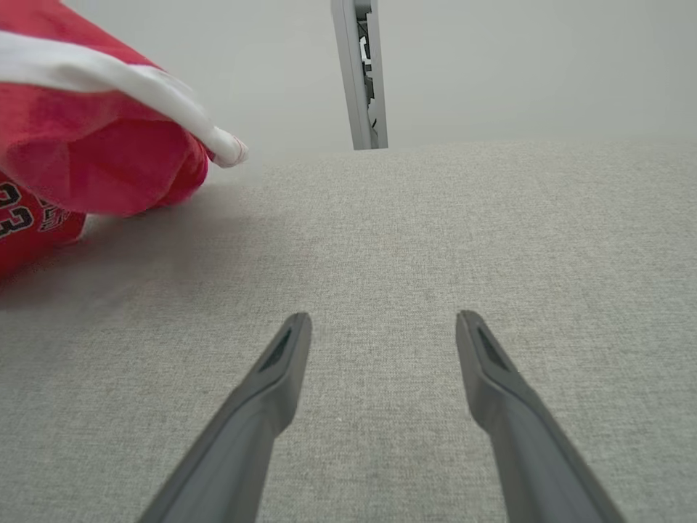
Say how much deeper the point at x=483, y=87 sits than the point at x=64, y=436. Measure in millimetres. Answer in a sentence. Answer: It's 459 millimetres farther away.
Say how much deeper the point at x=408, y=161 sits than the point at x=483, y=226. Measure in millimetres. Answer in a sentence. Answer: It's 121 millimetres farther away.
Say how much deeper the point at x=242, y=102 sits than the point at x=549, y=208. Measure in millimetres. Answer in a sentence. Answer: It's 435 millimetres farther away.
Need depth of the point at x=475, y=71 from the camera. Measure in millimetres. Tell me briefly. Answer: Maybe 608 millimetres.
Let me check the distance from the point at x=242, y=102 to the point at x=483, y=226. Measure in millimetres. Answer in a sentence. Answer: That's roughly 587 millimetres.
